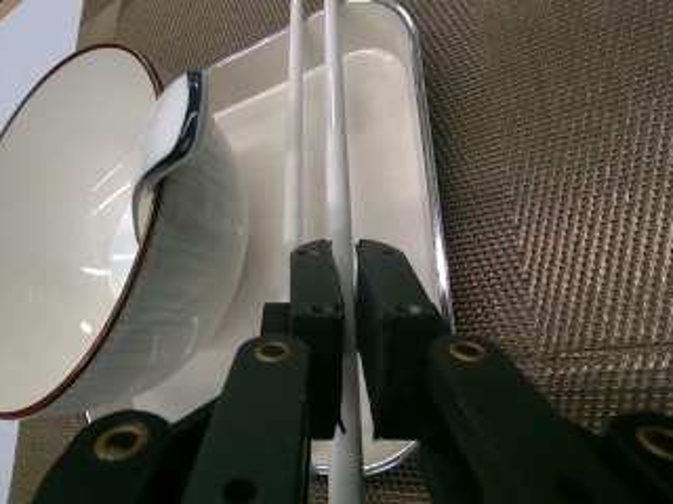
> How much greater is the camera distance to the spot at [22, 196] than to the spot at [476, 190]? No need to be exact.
Looks like 0.03 metres.
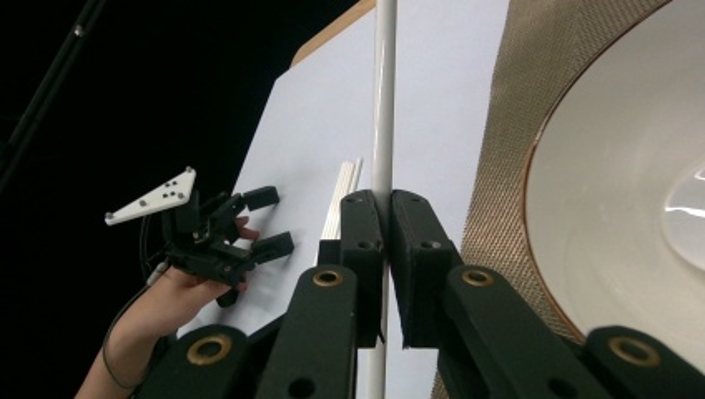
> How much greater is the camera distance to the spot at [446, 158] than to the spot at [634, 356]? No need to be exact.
Looks like 0.19 metres.
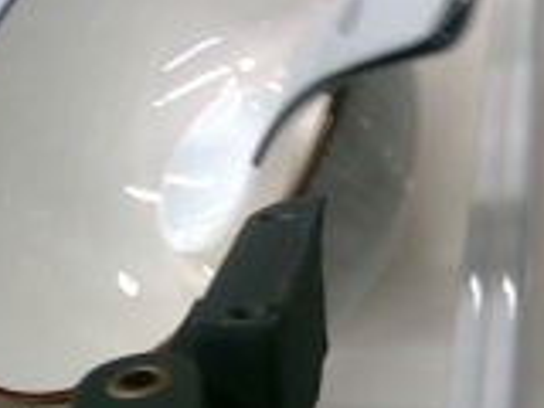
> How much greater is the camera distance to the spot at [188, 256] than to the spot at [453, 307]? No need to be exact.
Looks like 0.03 metres.
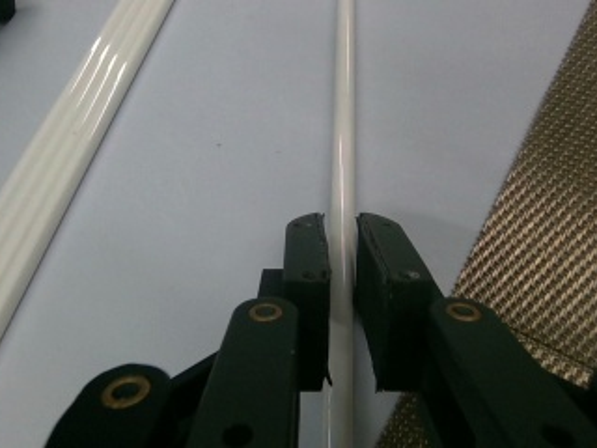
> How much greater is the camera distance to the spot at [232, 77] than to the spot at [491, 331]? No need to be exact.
Looks like 0.08 metres.
